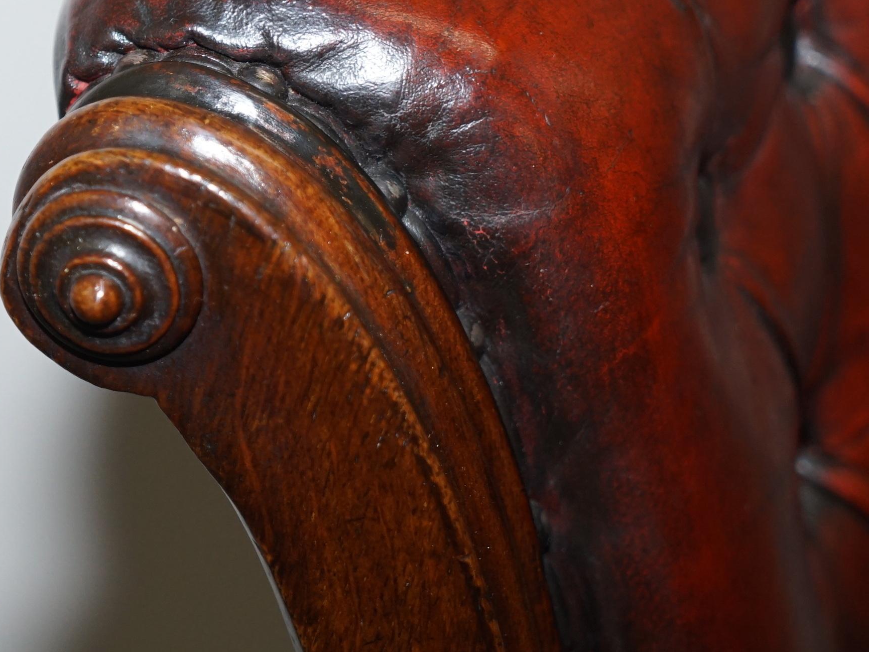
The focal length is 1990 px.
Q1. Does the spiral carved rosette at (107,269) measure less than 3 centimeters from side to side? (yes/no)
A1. No.

